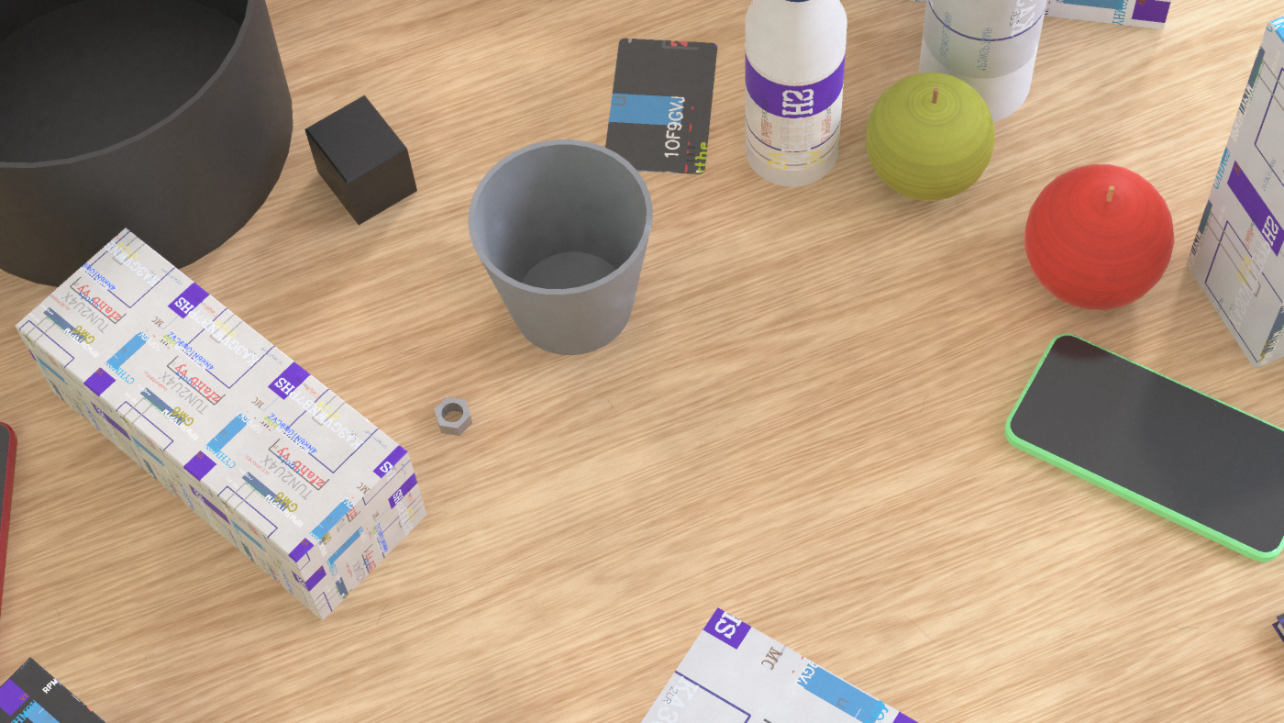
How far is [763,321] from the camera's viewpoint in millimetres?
1082

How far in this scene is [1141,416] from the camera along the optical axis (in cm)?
103.8

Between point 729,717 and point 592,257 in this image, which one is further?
point 592,257

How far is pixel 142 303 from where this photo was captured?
1.022 metres

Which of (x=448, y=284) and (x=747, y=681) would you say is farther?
(x=448, y=284)

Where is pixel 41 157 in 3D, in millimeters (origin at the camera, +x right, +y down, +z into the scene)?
(-321, -109, 1146)

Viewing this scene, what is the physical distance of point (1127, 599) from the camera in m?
1.001

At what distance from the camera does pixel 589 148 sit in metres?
1.041

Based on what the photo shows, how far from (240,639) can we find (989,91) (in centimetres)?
46.9

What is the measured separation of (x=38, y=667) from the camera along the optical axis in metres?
0.928

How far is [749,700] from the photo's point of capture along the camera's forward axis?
984 mm

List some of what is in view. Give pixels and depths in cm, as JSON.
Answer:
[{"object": "cup", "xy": [563, 241], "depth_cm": 109.6}, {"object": "card", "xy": [662, 105], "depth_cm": 114.9}]

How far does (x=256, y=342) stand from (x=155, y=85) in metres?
0.227

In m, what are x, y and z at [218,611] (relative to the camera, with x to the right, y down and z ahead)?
(-0.201, 0.119, 1.017)

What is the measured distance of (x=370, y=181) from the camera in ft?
3.599

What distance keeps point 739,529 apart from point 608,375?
107mm

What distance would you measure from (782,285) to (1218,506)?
241 mm

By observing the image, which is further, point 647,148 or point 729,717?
point 647,148
